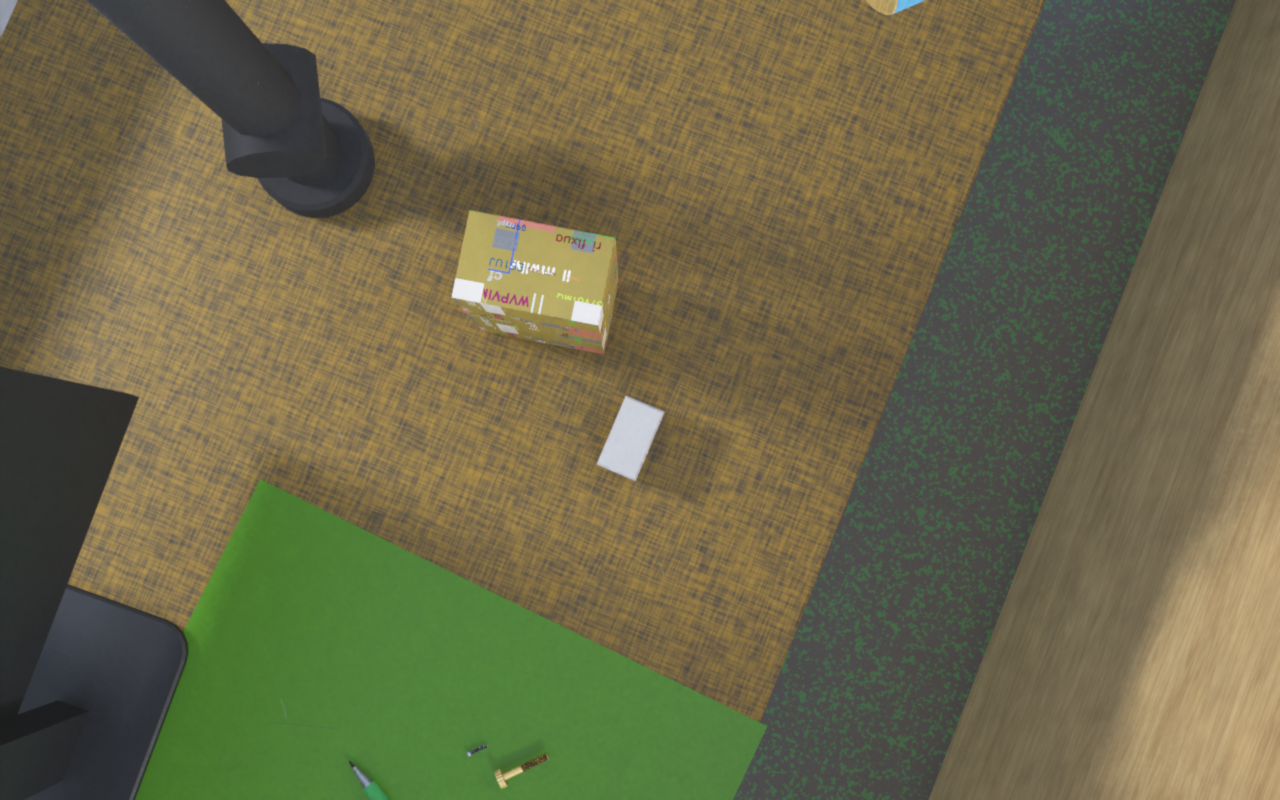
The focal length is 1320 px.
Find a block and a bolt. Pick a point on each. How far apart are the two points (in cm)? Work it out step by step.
Block: pixel (630, 438), depth ~ 99.8 cm
Bolt: pixel (518, 770), depth ~ 100.3 cm
Gap across the image ~ 26.6 cm
Depth gap = 100.3 - 99.8 = 0.5 cm
Straight-line distance = sqrt(gap across the image**2 + depth gap**2) = sqrt(26.6**2 + 0.5**2) = 26.6 cm
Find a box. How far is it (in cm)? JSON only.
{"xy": [537, 281], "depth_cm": 86.5}
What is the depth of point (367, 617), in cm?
102.1
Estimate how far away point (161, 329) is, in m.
1.04
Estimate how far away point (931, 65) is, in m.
1.06
